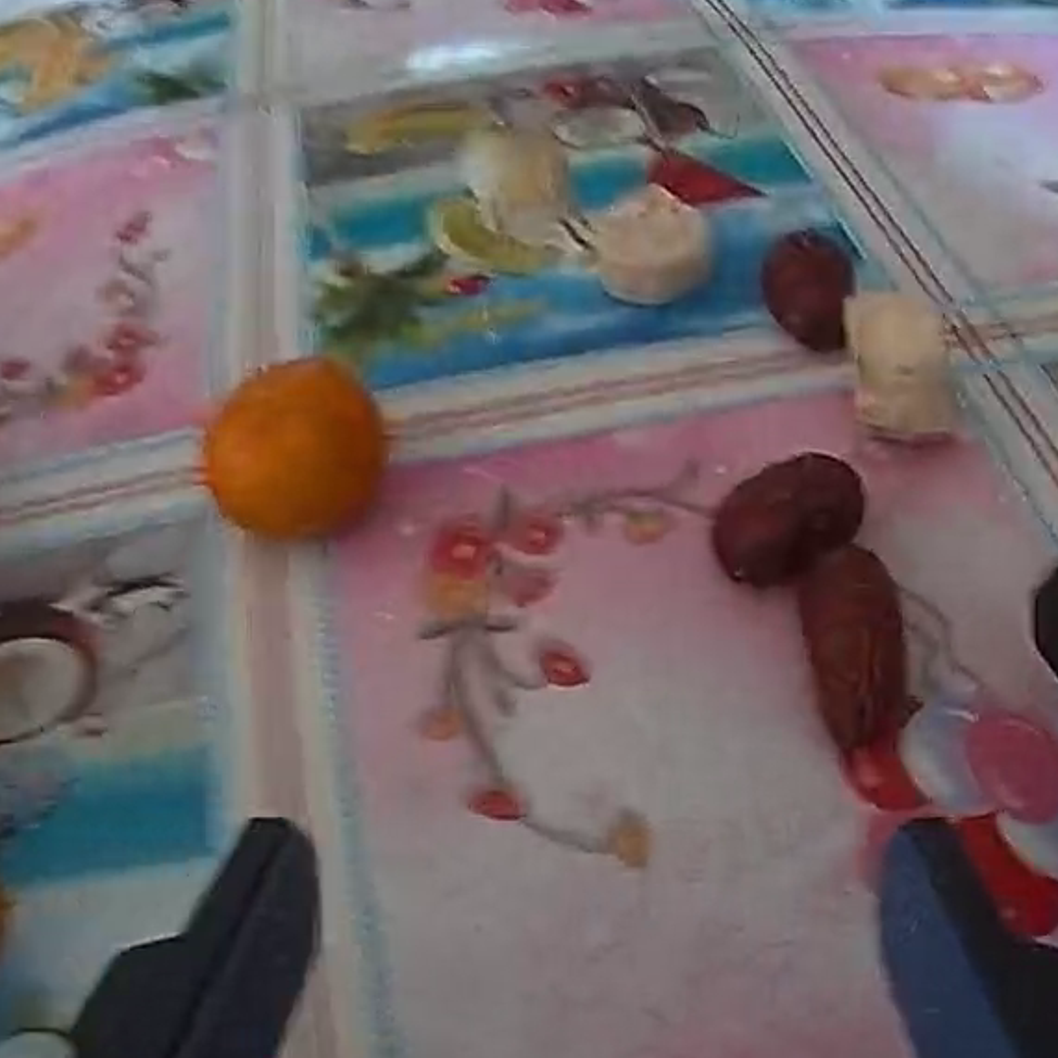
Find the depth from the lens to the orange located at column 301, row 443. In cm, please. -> 17.2
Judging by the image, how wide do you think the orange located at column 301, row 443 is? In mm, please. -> 30
